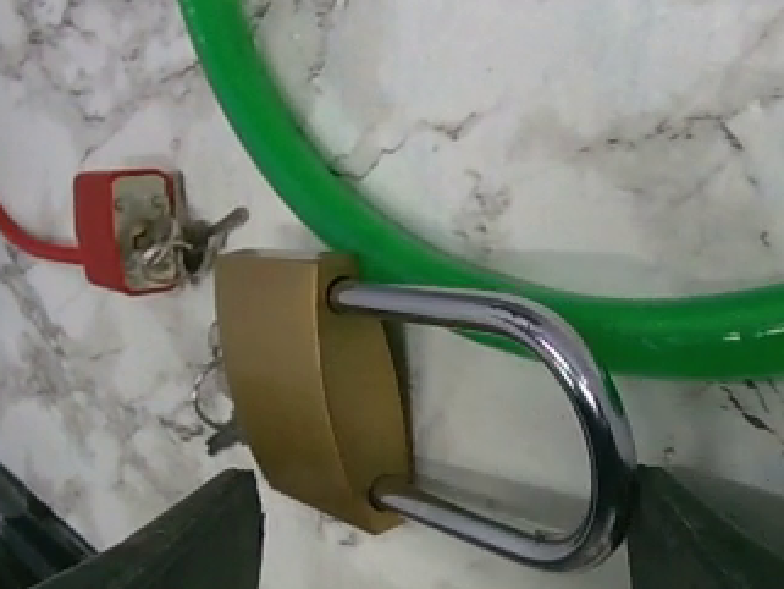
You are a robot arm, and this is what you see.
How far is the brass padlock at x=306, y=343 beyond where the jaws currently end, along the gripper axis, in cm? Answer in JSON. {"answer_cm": 4.0}
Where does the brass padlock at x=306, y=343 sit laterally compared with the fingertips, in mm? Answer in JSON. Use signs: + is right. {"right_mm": -27}
